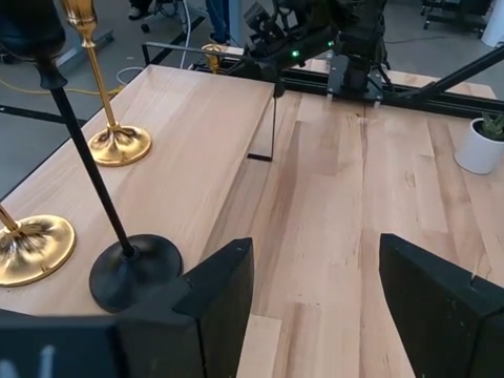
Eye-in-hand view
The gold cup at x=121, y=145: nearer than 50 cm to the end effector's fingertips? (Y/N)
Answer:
Y
